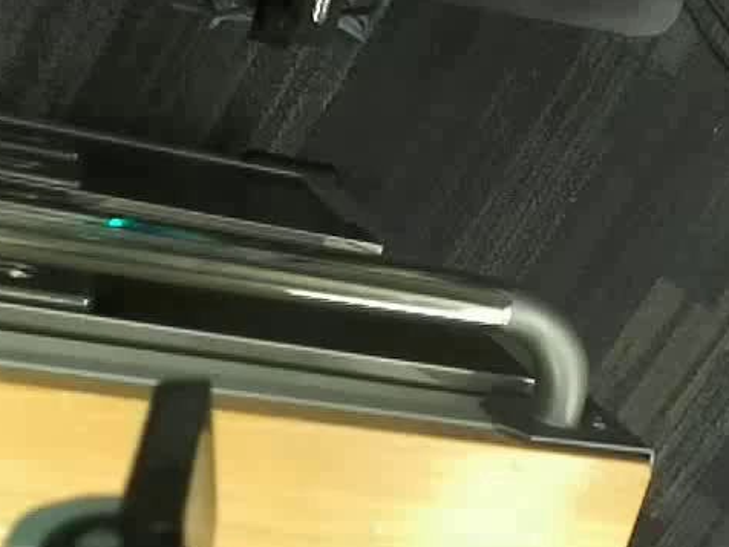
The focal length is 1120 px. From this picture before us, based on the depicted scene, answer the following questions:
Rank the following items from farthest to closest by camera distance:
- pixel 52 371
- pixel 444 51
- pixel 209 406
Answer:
pixel 444 51
pixel 52 371
pixel 209 406

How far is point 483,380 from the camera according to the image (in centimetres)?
54.5

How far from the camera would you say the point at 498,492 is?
0.508 meters

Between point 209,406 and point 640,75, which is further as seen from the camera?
point 640,75

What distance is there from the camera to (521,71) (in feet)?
4.793

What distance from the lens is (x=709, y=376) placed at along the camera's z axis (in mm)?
1666

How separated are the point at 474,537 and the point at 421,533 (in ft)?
0.084

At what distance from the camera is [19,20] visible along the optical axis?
4.081 feet

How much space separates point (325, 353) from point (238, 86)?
0.847m

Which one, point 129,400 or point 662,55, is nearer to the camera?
point 129,400

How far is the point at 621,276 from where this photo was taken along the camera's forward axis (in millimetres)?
1589

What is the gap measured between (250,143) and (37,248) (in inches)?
34.60

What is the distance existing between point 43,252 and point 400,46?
0.998m

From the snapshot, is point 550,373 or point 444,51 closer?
point 550,373

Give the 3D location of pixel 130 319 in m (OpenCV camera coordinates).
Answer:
(-0.100, 0.020, 0.481)

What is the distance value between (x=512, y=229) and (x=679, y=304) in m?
0.294

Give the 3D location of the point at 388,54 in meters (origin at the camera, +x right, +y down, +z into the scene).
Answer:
(0.029, -0.266, 1.405)

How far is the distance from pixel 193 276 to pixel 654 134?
117.3 centimetres

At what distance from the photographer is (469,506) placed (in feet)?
1.660

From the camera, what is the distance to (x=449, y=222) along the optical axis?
149.0 cm

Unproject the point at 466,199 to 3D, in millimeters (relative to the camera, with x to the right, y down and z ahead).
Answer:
(133, -95, 1487)

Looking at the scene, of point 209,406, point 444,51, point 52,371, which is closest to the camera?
point 209,406

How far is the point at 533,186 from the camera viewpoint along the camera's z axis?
1510 millimetres
